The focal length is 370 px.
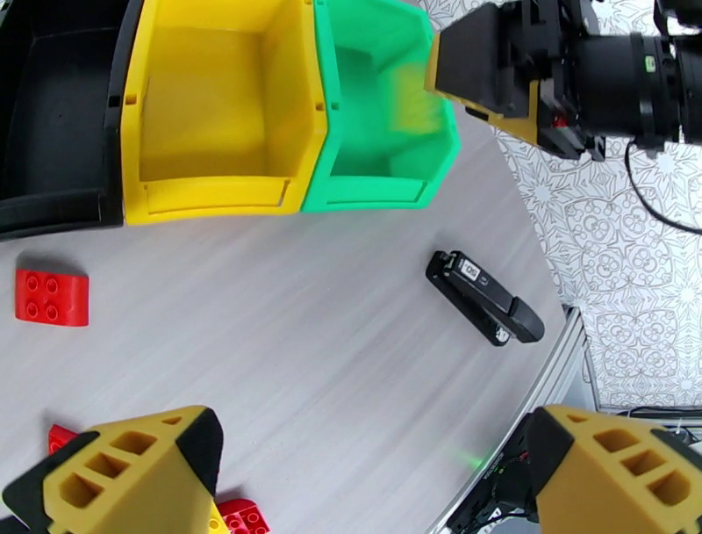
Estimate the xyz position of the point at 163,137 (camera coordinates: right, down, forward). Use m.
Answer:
(-0.141, -0.087, 0.223)

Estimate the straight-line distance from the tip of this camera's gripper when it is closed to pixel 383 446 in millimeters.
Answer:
250

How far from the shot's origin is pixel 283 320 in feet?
0.881

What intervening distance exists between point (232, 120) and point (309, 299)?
150 millimetres

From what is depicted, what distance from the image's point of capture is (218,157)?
0.807ft

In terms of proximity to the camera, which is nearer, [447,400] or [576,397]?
[447,400]

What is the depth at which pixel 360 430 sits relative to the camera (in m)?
0.295

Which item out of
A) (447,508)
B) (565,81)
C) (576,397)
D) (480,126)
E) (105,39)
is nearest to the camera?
(565,81)

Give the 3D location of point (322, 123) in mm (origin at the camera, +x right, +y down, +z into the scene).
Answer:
(-23, -80, 208)

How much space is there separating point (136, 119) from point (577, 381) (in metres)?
0.704

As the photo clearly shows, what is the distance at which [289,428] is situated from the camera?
10.20 inches

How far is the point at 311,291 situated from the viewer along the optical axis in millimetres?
284

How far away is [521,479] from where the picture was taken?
0.356 m

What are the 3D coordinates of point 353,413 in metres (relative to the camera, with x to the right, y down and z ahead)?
(-0.008, 0.129, 0.293)

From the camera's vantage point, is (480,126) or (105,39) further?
(480,126)

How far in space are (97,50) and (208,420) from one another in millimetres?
276

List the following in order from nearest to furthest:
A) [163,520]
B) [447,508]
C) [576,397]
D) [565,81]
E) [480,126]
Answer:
[163,520]
[565,81]
[447,508]
[480,126]
[576,397]

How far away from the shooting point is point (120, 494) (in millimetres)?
45

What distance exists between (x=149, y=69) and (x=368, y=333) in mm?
282

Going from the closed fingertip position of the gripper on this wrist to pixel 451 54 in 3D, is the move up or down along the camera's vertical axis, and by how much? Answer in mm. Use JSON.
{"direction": "up", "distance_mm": 152}

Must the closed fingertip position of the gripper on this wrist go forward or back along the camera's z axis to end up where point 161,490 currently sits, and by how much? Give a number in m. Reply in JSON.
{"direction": "back", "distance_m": 0.032}

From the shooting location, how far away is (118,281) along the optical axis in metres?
0.201

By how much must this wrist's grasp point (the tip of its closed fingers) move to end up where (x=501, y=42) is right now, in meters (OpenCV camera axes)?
(0.065, -0.152, 0.054)

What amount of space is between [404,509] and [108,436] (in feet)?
1.139

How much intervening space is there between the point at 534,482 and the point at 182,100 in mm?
299

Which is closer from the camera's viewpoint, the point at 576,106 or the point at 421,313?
the point at 576,106

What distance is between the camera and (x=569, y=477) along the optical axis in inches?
2.55
